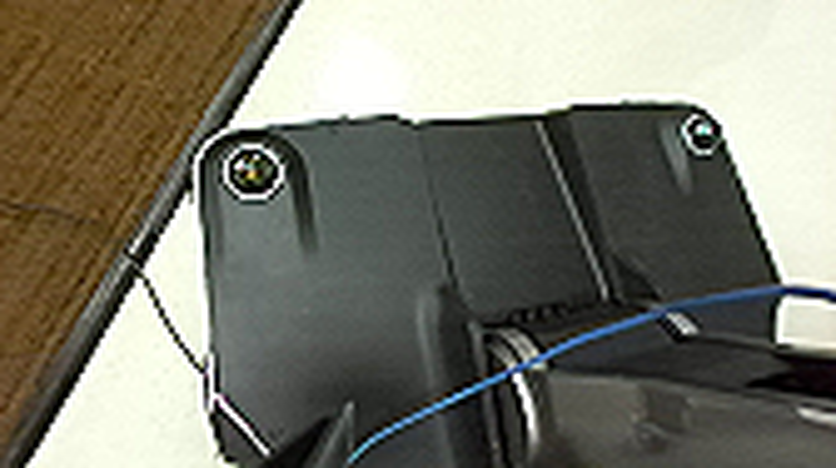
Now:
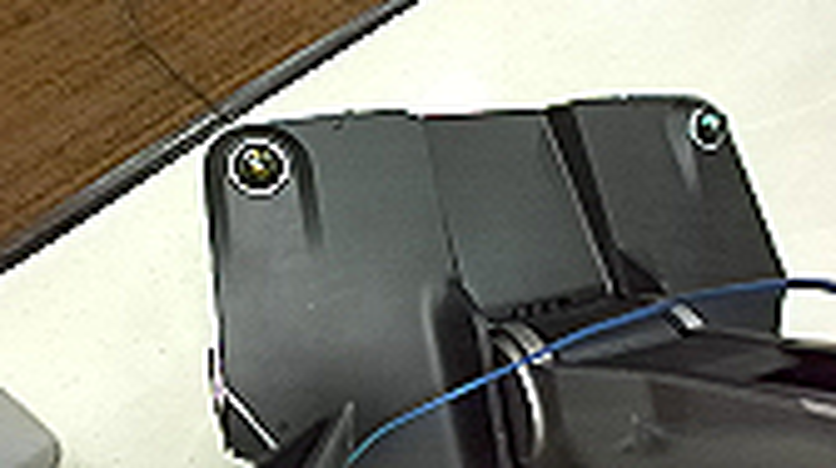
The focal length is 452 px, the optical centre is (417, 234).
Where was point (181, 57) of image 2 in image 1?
[80, 193]
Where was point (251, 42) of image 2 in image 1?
[137, 149]
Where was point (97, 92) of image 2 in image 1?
[5, 271]
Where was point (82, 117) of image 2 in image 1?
[3, 303]
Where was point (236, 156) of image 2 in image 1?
moved
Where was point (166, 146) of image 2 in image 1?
[103, 292]
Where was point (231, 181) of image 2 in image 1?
moved
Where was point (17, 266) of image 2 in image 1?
out of view
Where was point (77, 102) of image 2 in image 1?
out of view
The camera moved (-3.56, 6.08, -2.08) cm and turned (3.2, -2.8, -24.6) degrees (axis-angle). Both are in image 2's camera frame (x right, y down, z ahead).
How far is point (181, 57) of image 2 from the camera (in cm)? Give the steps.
Match in image 1: (80, 193)
Lens distortion: small
Without the rotation = (80, 193) rotated by (-3.2, 2.8, 24.6) degrees = (156, 93)
Disparity in y = 93 - 57 = 36 px
Pixels from centre = 93 - 234 = -141 px
Depth = (focal length * move down - pixels from centre * move ahead) / disparity = (452 * 6.08 - (-141) * (-2.08)) / 36 = (2748.16 - 293.28) / 36 = 2454.88 / 36 = 68.2 cm
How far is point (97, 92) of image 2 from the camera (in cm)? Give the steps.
Match in image 1: (5, 271)
Lens distortion: small
Without the rotation = (5, 271) rotated by (-3.2, 2.8, 24.6) degrees = (60, 131)
Disparity in y = 131 - 92 = 39 px
Pixels from centre = 131 - 234 = -103 px
Depth = (focal length * move down - pixels from centre * move ahead) / disparity = (452 * 6.08 - (-103) * (-2.08)) / 39 = (2748.16 - 214.24) / 39 = 2533.92 / 39 = 65.0 cm
